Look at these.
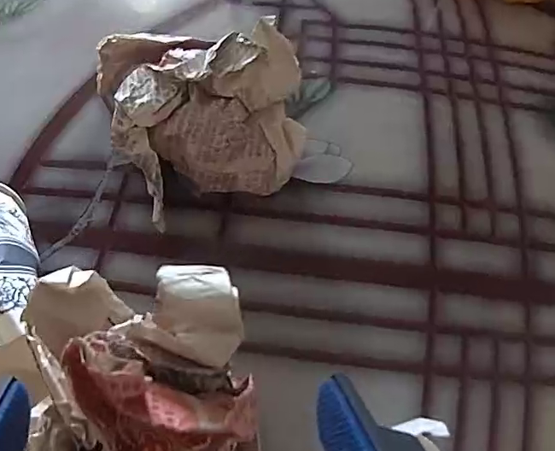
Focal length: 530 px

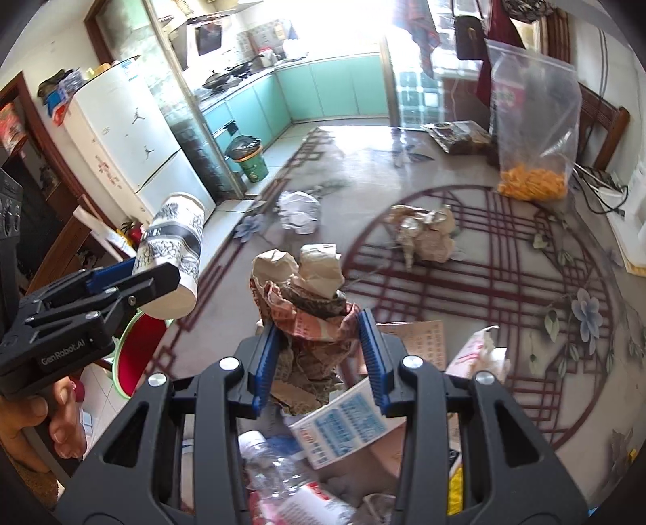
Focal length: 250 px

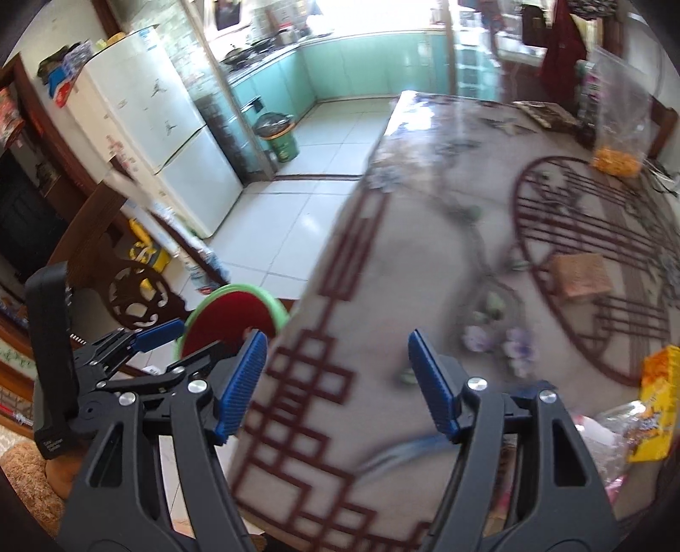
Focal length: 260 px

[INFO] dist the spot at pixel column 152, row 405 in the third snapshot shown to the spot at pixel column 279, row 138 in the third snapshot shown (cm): 197.1
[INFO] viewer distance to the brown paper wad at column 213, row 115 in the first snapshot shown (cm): 19.1
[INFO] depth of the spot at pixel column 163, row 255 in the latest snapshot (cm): 155.6
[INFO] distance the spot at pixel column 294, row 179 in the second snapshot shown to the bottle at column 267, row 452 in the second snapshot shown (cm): 47.1
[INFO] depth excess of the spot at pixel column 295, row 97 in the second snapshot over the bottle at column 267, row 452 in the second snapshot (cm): 221.5
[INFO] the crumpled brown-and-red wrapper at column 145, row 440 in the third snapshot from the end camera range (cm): 11.6
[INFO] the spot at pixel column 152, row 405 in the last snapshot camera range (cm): 6.9
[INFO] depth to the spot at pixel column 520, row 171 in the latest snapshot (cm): 33.5
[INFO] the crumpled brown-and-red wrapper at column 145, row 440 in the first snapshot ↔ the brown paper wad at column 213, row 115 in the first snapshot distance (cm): 11.9
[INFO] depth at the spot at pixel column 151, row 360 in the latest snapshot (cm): 117.7
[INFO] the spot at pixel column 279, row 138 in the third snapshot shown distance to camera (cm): 173.2
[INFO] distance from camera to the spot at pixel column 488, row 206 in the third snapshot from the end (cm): 22.1
